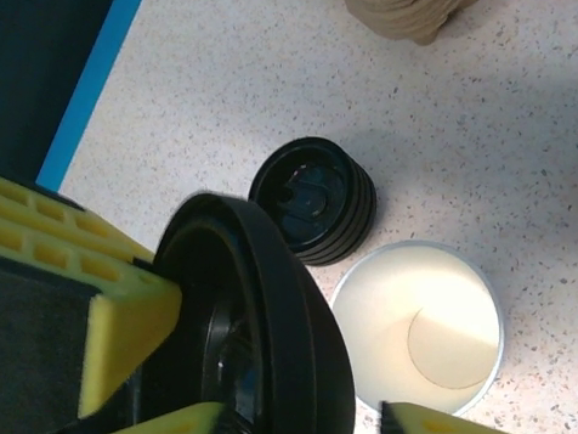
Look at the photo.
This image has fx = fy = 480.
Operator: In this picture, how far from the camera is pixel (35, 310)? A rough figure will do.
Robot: 4 inches
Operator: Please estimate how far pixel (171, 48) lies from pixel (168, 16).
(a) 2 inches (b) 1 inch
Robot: a
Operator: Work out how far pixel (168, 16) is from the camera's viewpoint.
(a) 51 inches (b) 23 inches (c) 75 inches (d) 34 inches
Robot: b
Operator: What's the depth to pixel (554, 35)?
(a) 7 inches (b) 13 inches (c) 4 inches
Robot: b
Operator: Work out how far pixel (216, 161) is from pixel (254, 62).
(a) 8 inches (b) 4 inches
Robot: b
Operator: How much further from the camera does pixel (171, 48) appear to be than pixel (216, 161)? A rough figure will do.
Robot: 4 inches
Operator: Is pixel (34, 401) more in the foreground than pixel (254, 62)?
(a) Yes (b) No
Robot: a
